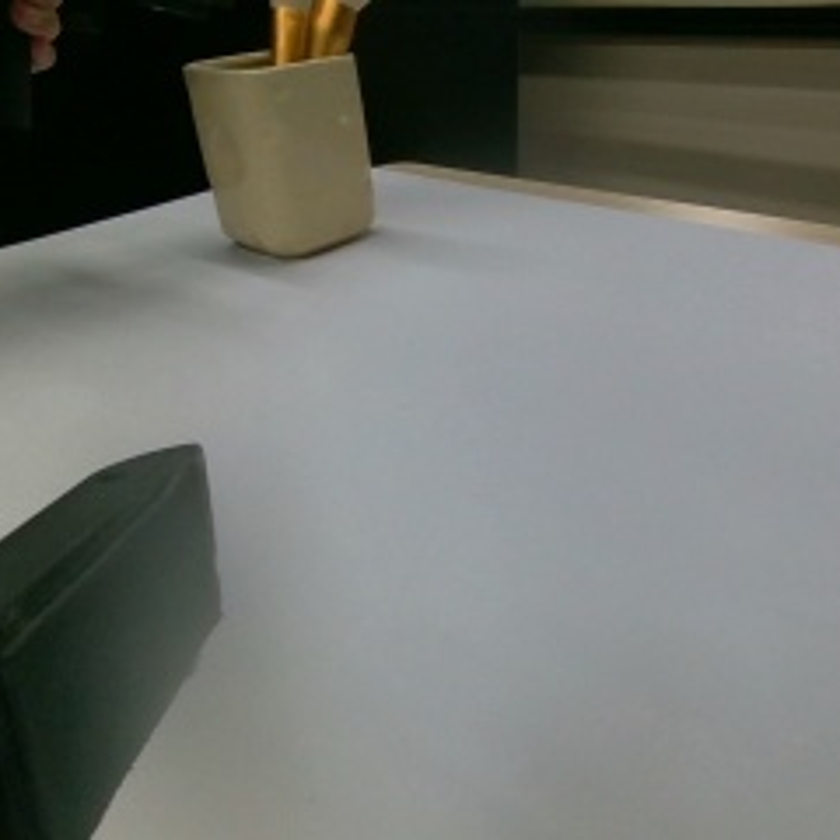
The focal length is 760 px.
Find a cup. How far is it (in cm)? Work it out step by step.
Position in the image: (281, 113)
Edges: (207, 165), (366, 139)
Span in pixels = sqrt((366 - 207)^2 + (165 - 139)^2) = 161 px
True span: about 9.5 cm
Depth = focal length * true span / span in pixels = 760 * 9.5 / 161 = 44.8 cm
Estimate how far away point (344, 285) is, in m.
0.424
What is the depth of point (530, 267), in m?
0.429
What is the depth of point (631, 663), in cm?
18.9
